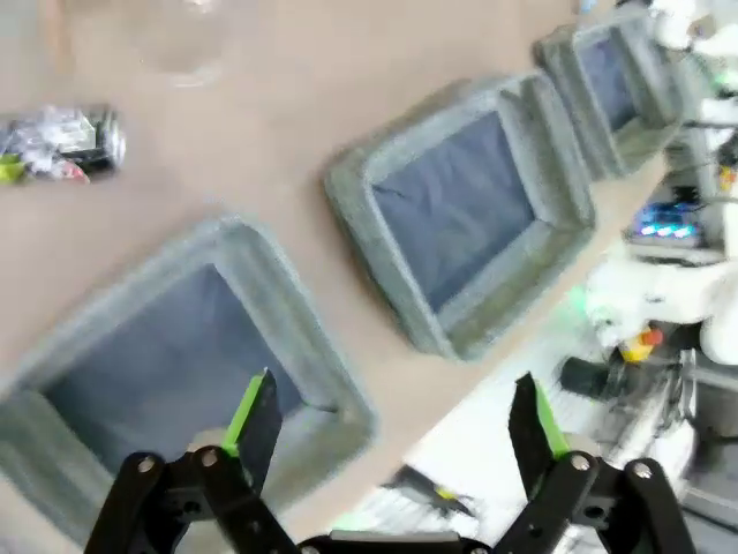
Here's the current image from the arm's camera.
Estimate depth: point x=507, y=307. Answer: about 44.4 cm
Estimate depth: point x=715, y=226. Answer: about 166.3 cm
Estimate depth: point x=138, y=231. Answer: about 30.8 cm
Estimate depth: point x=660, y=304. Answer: about 68.9 cm
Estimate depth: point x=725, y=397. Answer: about 238.3 cm
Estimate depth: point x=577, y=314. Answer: about 82.3 cm
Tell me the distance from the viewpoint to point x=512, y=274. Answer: about 50.0 cm
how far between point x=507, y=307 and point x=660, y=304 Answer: about 47.9 cm
